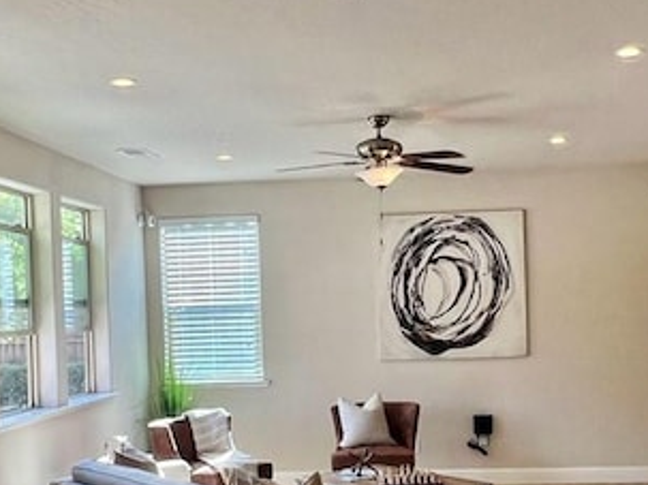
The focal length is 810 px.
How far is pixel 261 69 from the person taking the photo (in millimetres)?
4024

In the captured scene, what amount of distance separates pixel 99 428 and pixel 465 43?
431 centimetres

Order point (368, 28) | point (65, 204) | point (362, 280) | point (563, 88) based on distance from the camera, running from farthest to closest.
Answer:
point (362, 280)
point (65, 204)
point (563, 88)
point (368, 28)

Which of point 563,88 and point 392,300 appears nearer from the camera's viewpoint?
point 563,88

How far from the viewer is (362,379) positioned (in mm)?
7374

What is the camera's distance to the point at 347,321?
7.44 meters

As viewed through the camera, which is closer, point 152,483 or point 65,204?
point 152,483

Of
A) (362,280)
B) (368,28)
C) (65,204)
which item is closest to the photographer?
(368,28)

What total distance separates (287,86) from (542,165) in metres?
3.39

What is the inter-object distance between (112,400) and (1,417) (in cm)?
157

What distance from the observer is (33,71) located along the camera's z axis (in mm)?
3973

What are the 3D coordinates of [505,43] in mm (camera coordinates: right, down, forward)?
(819, -885, 3726)

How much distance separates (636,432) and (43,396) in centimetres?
495

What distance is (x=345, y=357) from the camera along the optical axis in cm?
741

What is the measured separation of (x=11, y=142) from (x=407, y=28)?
297 cm

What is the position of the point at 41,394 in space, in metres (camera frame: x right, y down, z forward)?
(-2.00, 1.08, 5.70)

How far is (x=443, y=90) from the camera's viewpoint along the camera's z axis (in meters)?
4.50

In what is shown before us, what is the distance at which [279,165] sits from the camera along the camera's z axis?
21.8 ft

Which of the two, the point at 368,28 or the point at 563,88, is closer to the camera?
the point at 368,28

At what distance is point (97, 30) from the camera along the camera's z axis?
3448mm

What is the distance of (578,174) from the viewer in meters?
7.24

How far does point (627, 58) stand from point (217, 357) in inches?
189

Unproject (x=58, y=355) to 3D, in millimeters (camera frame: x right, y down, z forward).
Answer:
(-1875, 810, 5722)
